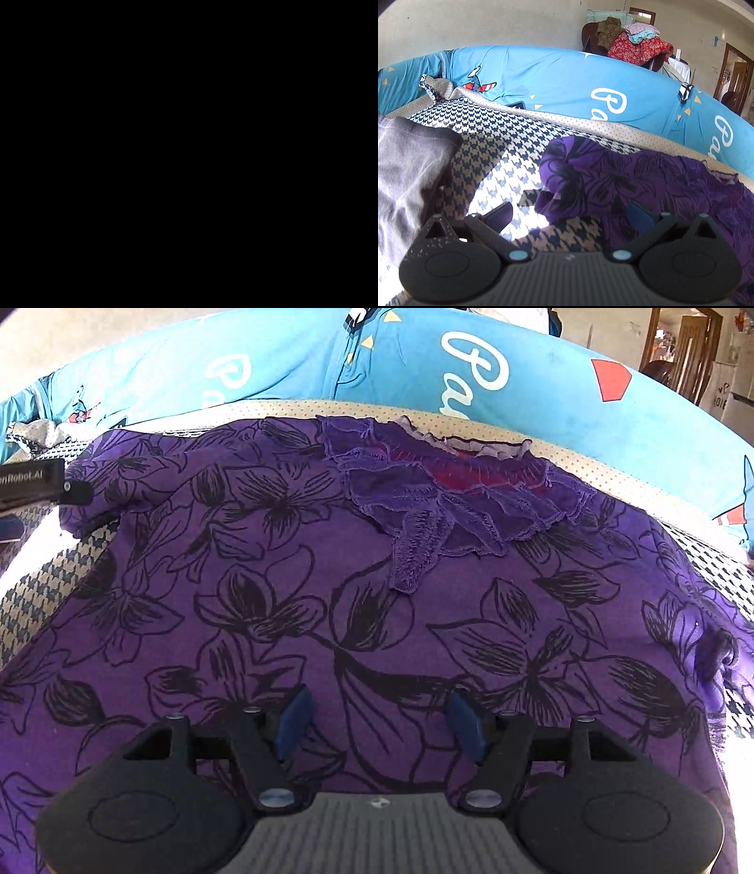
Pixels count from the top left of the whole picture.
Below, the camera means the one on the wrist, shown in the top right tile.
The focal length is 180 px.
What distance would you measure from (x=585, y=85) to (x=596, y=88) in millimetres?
25

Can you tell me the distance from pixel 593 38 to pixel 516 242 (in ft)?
4.52

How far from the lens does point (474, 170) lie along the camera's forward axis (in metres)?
0.24

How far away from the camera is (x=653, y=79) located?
1.102 feet

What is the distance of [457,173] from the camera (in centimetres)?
22.5

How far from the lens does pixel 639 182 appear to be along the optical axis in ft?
0.67

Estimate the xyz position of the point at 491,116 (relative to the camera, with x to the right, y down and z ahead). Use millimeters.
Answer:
(-183, -109, 373)

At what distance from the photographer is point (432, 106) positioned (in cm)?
37.6

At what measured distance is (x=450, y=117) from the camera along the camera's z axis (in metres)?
0.34

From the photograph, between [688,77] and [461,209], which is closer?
[461,209]

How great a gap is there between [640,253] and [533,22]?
1.13 meters

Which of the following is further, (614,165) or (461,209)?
(614,165)

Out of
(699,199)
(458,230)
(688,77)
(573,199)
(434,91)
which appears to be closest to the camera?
(458,230)

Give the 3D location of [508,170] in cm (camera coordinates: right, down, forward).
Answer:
(-9.1, 1.2, 24.9)

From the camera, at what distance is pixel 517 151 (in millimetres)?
287

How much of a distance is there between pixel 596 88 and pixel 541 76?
136 mm

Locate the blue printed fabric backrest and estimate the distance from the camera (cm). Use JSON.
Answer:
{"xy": [557, 77], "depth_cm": 37.8}

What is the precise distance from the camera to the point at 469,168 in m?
0.24

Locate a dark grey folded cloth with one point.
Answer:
(406, 165)
